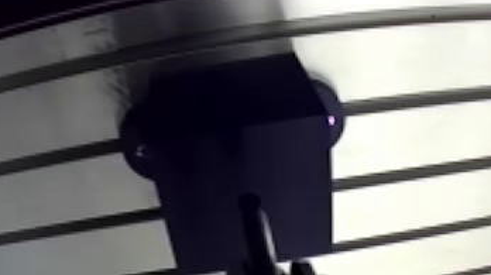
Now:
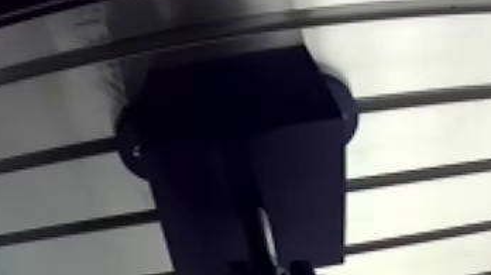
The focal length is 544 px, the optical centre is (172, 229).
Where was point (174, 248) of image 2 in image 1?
[177, 245]
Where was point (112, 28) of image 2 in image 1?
[118, 37]
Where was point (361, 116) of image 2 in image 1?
[348, 119]
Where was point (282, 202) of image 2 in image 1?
[274, 195]
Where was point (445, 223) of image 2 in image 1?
[430, 221]
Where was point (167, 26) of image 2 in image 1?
[167, 35]
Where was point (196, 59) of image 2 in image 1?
[194, 66]
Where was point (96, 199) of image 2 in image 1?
[100, 198]
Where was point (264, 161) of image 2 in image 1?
[256, 156]
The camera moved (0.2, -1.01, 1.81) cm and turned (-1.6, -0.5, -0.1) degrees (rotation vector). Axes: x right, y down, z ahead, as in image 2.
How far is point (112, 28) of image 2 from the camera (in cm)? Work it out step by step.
In image 1: (118, 37)
Lens distortion: too large to triangulate
Depth by eye ≈ 23.0 cm
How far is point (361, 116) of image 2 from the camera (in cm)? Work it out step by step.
In image 1: (348, 119)
Lens distortion: too large to triangulate
Depth by eye ≈ 25.9 cm
